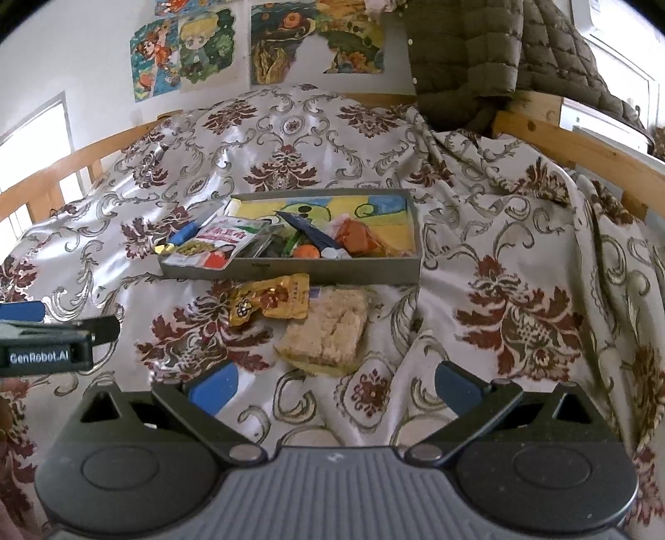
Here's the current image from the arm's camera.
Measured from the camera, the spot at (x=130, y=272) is 37.4 centimeters away.
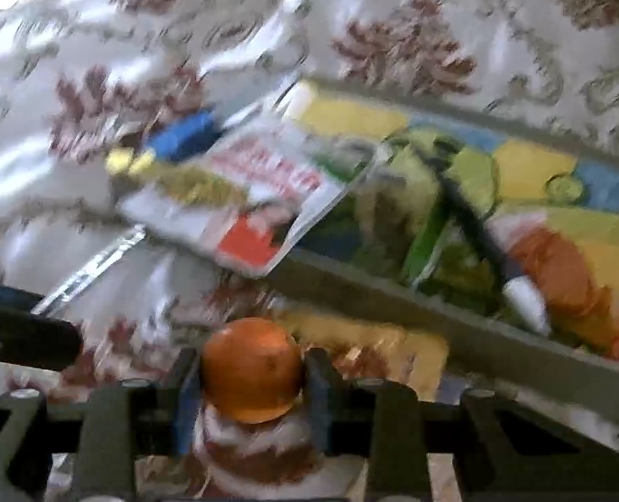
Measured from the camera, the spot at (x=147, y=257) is 28.7 centimeters away.
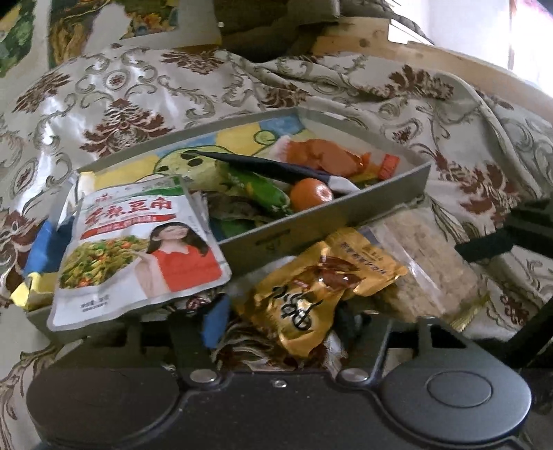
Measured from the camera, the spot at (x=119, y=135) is 34.0 centimeters away.
